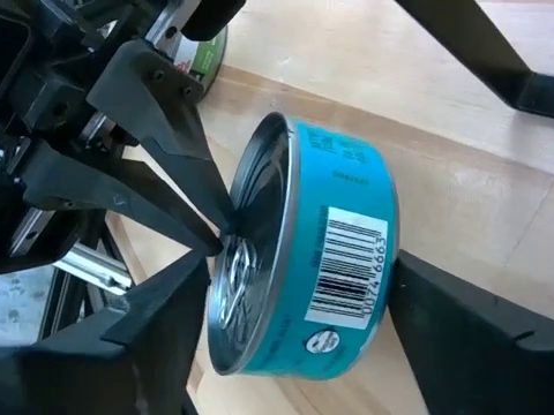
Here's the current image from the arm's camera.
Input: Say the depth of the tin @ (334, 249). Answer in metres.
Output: 0.094 metres.
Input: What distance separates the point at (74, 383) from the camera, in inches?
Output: 1.6 inches.
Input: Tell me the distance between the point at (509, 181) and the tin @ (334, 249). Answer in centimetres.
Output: 5.8 centimetres.
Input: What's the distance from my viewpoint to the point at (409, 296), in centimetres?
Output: 9.1 centimetres.
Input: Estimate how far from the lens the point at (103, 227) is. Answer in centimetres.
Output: 38.4 centimetres.
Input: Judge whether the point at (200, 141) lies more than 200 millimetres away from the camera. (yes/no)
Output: No.
